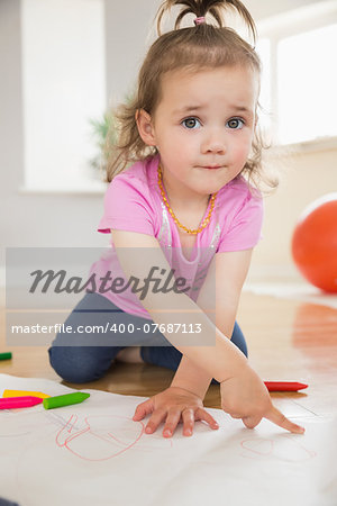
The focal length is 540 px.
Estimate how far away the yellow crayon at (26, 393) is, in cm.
75.9
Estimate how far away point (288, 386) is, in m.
0.821
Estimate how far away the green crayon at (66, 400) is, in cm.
71.2
